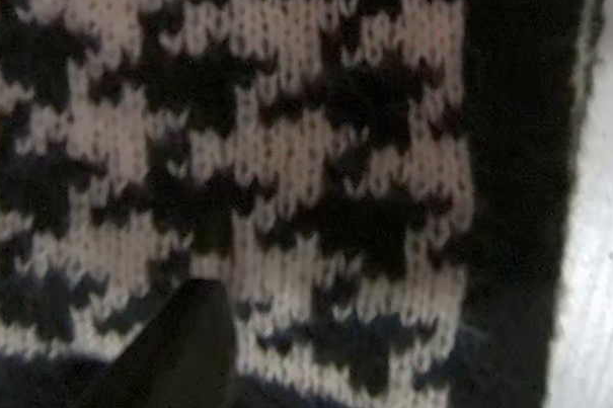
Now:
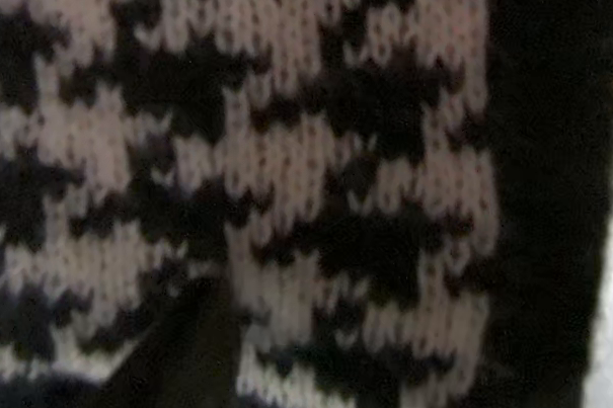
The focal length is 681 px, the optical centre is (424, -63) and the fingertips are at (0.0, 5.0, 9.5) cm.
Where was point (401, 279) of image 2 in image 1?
[390, 255]
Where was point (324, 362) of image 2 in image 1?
[321, 336]
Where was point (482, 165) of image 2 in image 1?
[460, 151]
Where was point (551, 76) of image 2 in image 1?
[518, 71]
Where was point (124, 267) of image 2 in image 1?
[136, 255]
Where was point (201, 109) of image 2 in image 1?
[214, 106]
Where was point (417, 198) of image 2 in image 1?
[404, 182]
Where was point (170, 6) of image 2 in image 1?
[191, 15]
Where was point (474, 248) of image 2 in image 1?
[453, 225]
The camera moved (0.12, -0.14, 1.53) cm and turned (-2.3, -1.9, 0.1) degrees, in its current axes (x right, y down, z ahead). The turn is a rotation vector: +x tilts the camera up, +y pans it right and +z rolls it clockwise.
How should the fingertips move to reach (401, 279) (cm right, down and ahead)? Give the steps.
Same point in image 1: (390, 255)
Lens distortion: small
With the camera's turn undone = (390, 255) rotated by (2.3, 1.9, -0.1) degrees = (414, 222)
Parallax in y = 222 - 279 = -57 px
Pixels from centre = 222 - (-63) = 285 px
Depth = (focal length * move down - pixels from centre * move ahead) / parallax = (681 * (-0.14) - 285 * 1.53) / (-57) = (-95.34 - 436.05) / (-57) = -531.39 / (-57) = 9.3 cm
Right of the camera ~ -0.3 cm
Down from the camera ~ 4.4 cm
From the fingertips = (right, down, depth) - fingertips = (-0.3, 4.4, 9.3) - (0.0, 5.0, 9.5) = (-0.3, -0.6, -0.2) cm
Would closing now pinch that exact spot? yes
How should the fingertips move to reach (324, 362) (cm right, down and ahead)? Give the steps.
Same point in image 1: (321, 336)
Lens distortion: small
With the camera's turn undone = (321, 336) rotated by (2.3, 1.9, -0.1) degrees = (347, 299)
Parallax in y = 299 - 362 = -63 px
Pixels from centre = 299 - (-63) = 362 px
Depth = (focal length * move down - pixels from centre * move ahead) / parallax = (681 * (-0.14) - 362 * 1.53) / (-63) = (-95.34 - 553.86) / (-63) = -649.2 / (-63) = 10.3 cm
Right of the camera ~ -1.5 cm
Down from the camera ~ 6.0 cm
From the fingertips = (right, down, depth) - fingertips = (-1.5, 6.0, 10.3) - (0.0, 5.0, 9.5) = (-1.5, 1.0, 0.8) cm
Would closing now pinch that exact spot? maybe
